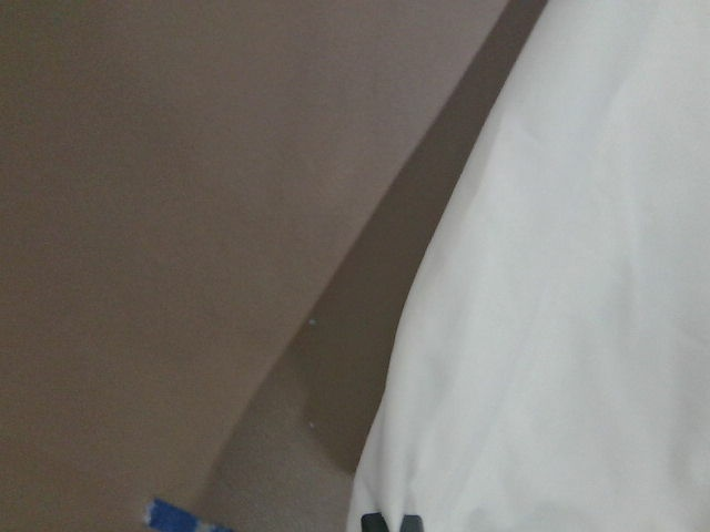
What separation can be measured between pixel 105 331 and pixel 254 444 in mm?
62

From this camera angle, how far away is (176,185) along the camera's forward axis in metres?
0.164

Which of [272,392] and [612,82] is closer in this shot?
[272,392]

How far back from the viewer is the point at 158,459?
16.8cm

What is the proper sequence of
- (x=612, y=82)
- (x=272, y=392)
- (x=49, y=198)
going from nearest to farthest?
(x=49, y=198)
(x=272, y=392)
(x=612, y=82)

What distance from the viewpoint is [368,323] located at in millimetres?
185

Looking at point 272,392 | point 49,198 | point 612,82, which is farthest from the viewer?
point 612,82

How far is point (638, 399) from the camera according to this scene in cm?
22.0

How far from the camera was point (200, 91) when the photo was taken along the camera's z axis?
163 mm

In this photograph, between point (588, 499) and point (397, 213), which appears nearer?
point (397, 213)

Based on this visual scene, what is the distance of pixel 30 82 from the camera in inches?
5.91

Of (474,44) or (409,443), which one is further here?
(474,44)

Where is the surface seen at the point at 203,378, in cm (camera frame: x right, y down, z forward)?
(-5.0, 3.6, 17.0)

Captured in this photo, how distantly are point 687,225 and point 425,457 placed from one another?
0.504 feet

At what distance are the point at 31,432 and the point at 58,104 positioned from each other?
0.328 feet

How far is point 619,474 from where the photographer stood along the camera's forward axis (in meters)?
0.217

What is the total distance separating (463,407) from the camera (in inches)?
6.74

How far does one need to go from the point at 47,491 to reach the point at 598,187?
22.3cm

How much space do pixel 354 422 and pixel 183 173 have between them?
0.104 metres

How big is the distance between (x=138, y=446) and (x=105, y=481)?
0.014m

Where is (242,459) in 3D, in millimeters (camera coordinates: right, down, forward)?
(-39, 65, 176)

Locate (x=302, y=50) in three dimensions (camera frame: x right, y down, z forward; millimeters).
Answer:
(-18, -72, 171)

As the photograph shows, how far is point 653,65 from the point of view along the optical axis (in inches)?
8.21
